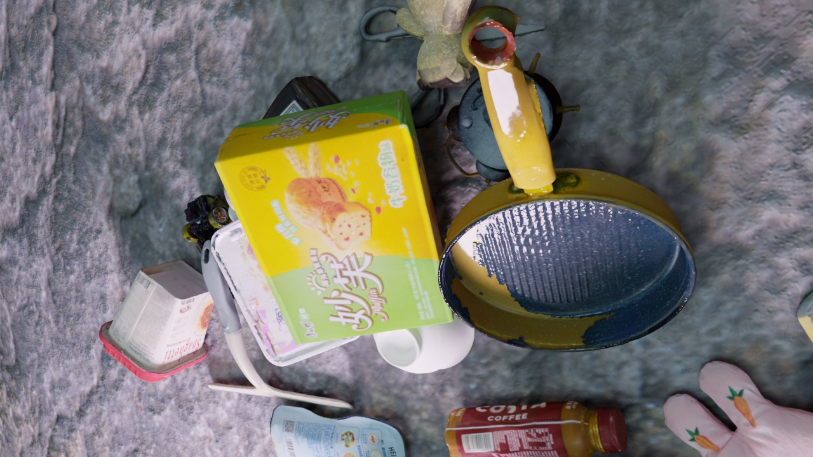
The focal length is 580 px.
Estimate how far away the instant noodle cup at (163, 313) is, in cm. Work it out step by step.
Opposite edges: (200, 273), (132, 372)
Physical size ≈ 15.9 cm
Size in the image = √((200 − 132)² + (372 − 273)²) = 120 px
Distance from the camera = focal length × physical size / size in the image = 580 × 15.9 / 120 = 76.8 cm
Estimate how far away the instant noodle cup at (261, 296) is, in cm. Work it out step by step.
Opposite edges: (214, 233), (332, 349)
Physical size ≈ 18.7 cm
Size in the image = √((332 − 214)² + (349 − 233)²) = 165 px
Distance from the camera = focal length × physical size / size in the image = 580 × 18.7 / 165 = 65.7 cm
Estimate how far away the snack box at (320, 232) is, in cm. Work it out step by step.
Opposite edges: (308, 109), (355, 336)
Physical size ≈ 20.7 cm
Size in the image = √((355 − 308)² + (336 − 109)²) = 232 px
Distance from the camera = focal length × physical size / size in the image = 580 × 20.7 / 232 = 51.8 cm
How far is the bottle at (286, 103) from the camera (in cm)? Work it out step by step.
Opposite edges: (323, 81), (224, 194)
Physical size ≈ 16.5 cm
Size in the image = √((323 − 224)² + (194 − 81)²) = 150 px
Distance from the camera = focal length × physical size / size in the image = 580 × 16.5 / 150 = 63.8 cm
